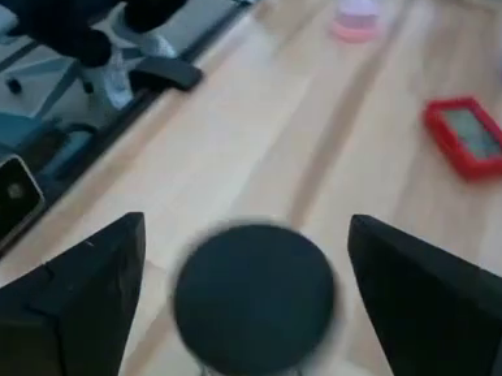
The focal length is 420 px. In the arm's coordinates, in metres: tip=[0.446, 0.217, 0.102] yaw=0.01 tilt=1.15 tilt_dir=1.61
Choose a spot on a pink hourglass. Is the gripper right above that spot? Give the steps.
Pink hourglass: pixel (354, 16)
Going straight down, the gripper lands at: (249, 263)
Error right in the picture ≈ 0.109 m
Error up in the picture ≈ 0.280 m
Picture right, in the arm's axes = (cos(yaw), sin(yaw)) = (cos(0.01), sin(0.01)) = (1.000, 0.010)
Picture up, in the arm's axes = (-sin(yaw), cos(yaw)) = (-0.010, 1.000)
Move = error right × picture right + error up × picture up = 0.109 × (1.000, 0.010) + 0.280 × (-0.010, 1.000) = (0.106, 0.281) m
Target = tip + move = (0.446, 0.217) + (0.106, 0.281) = (0.552, 0.498) m
Distance to move = √(0.106² + 0.281²) = 0.300 m
Lined up (within 0.02 m)? 0.300 ≥ 0.02, so no
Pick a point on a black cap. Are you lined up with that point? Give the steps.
Black cap: pixel (255, 282)
Going straight down, the gripper lands at: (249, 263)
Error right in the picture ≈ 0.001 m
Error up in the picture ≈ -0.006 m
Picture right, in the arm's axes = (cos(yaw), sin(yaw)) = (cos(0.01), sin(0.01)) = (1.000, 0.010)
Picture up, in the arm's axes = (-sin(yaw), cos(yaw)) = (-0.010, 1.000)
Move = error right × picture right + error up × picture up = 0.001 × (1.000, 0.010) + (-0.006) × (-0.010, 1.000) = (0.001, -0.006) m
Target = tip + move = (0.446, 0.217) + (0.001, -0.006) = (0.447, 0.211) m
Distance to move = √(0.001² + (-0.006)²) = 0.006 m
Lined up (within 0.02 m)? 0.006 < 0.02, so yes
